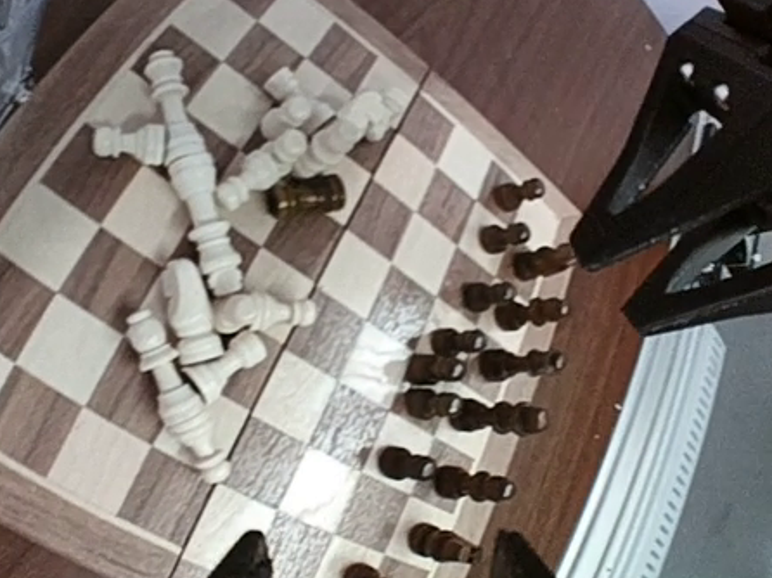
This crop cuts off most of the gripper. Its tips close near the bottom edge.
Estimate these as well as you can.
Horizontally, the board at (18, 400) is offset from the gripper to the left.
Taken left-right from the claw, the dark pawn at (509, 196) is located 6.9 centimeters right.
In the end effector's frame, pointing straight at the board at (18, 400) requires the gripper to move down.
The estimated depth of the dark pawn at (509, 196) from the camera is 31.5 centimeters.
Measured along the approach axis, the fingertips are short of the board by 7.5 centimeters.
